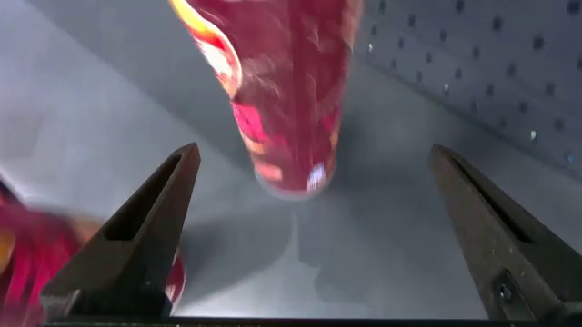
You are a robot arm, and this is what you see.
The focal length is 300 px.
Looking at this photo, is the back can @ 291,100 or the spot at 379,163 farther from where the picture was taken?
spot at 379,163
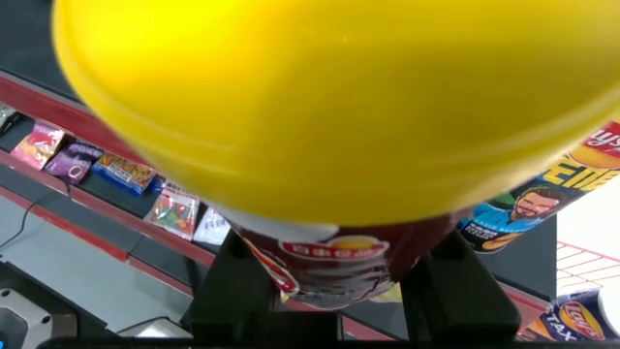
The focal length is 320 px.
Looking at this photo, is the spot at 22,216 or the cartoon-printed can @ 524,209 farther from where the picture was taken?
spot at 22,216
